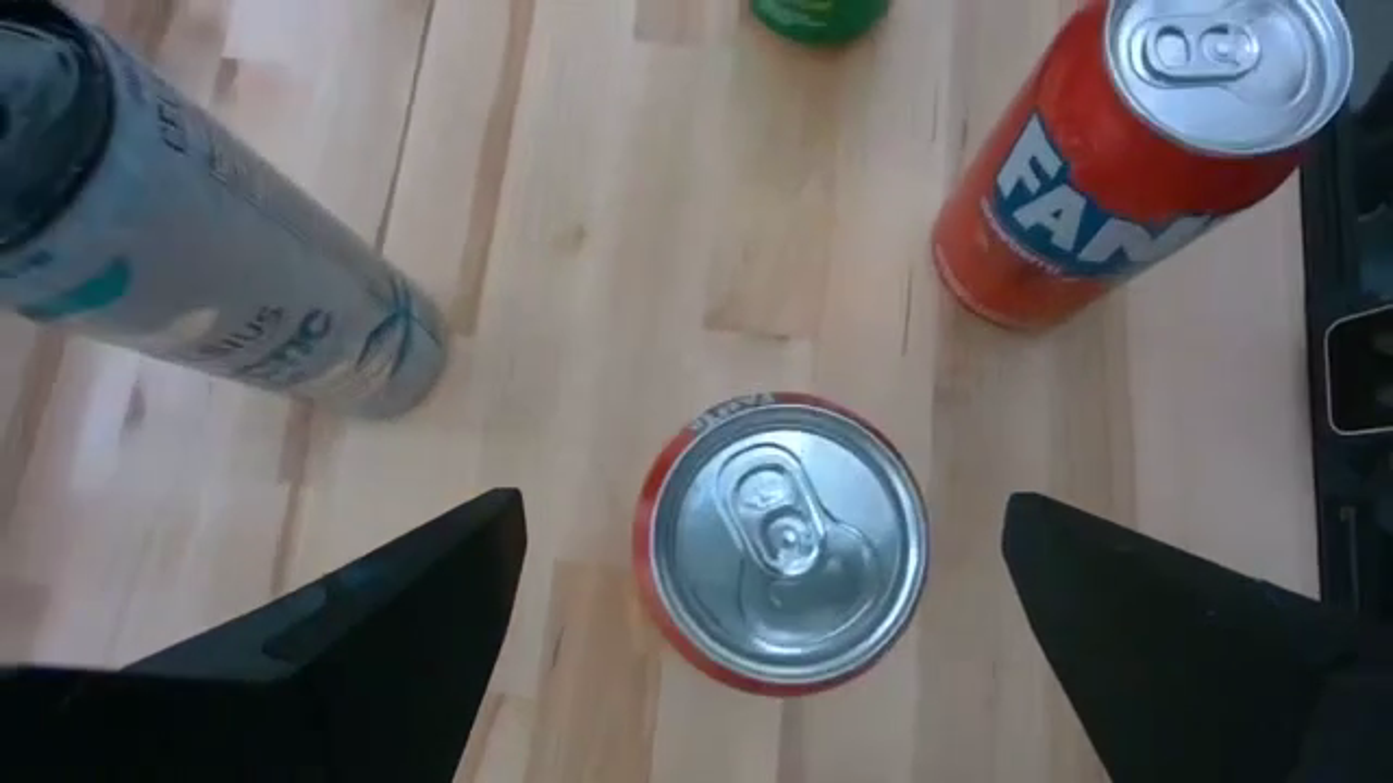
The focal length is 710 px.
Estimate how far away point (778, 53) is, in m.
0.294
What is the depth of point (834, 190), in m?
0.282
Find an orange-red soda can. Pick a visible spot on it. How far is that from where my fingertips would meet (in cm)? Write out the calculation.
Where the fingertips would meet: at (768, 521), depth ≈ 11.0 cm
Orange-red soda can: at (778, 542), depth ≈ 13.8 cm
Ahead = object depth - fingertip depth = 13.8 - 11.0 = 2.8 cm
Right of the fingertips ≈ 0.5 cm
Down from the fingertips ≈ 0.9 cm
Straight-line distance = √(ahead² + right² + down²) = √(2.8² + 0.5² + 0.9²) = 3.0 cm
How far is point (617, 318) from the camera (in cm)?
27.4
